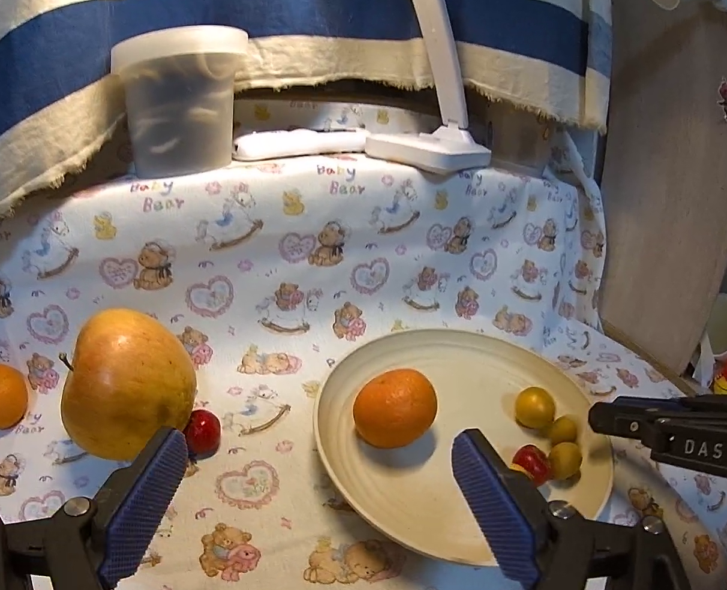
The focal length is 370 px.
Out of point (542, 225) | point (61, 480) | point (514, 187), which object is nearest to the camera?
point (61, 480)

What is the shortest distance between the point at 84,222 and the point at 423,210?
0.263m

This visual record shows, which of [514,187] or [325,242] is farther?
[514,187]

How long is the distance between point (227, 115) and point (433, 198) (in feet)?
0.592

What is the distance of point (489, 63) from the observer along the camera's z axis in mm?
283

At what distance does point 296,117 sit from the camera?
13.38 inches

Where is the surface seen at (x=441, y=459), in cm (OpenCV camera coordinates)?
(5.0, 9.9, 20.6)

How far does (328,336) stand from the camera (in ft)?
1.011

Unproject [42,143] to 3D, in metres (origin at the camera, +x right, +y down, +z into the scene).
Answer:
(-0.185, -0.099, 0.143)

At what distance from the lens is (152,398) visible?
151mm

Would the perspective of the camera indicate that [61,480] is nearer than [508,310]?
Yes

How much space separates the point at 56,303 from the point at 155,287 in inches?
3.17

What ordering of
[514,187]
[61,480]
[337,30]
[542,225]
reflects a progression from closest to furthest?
[61,480]
[337,30]
[514,187]
[542,225]

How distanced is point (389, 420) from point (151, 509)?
13.8 centimetres

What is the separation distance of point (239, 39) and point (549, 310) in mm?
407

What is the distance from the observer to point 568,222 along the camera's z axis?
406 millimetres

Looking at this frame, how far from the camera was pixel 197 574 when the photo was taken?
0.123m

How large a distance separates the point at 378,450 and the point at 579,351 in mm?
313

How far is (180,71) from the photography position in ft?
0.621

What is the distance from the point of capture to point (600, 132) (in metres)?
0.285

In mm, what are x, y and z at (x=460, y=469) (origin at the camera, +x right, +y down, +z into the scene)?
(31, 52, 100)

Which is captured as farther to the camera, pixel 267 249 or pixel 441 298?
pixel 441 298

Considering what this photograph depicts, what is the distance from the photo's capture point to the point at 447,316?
36.2 centimetres
